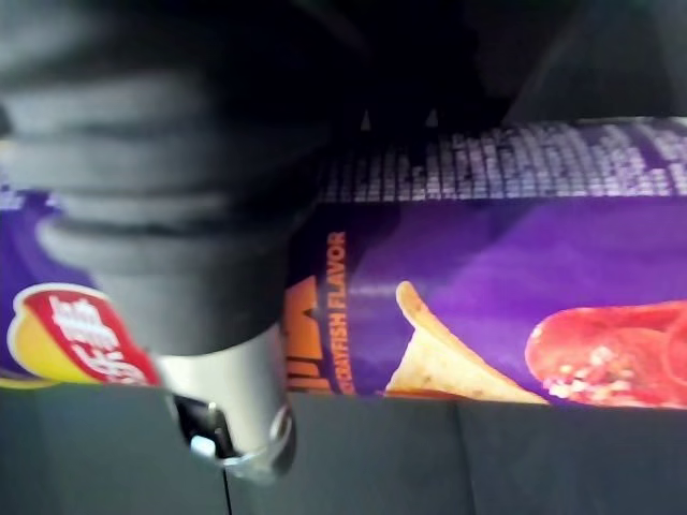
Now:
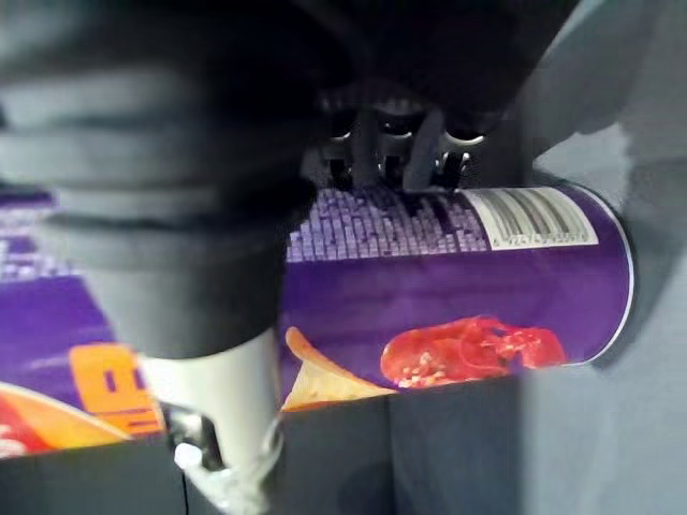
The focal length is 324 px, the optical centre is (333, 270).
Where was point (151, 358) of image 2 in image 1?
on the gripper
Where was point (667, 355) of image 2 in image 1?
out of view
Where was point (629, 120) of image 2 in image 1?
out of view
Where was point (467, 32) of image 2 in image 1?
out of view
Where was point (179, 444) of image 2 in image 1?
on the gripper
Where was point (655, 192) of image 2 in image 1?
out of view
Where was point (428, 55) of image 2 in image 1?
out of view
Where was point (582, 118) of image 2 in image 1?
out of view
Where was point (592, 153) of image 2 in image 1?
out of view
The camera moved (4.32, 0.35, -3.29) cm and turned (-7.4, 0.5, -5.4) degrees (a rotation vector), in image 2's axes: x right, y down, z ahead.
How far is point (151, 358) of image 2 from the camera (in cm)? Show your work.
Match in image 1: it moves with the camera, so can't triangulate
Depth by eye: about 6.5 cm
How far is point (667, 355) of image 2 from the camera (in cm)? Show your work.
Match in image 1: out of view, so can't triangulate
Depth by eye: about 11.6 cm
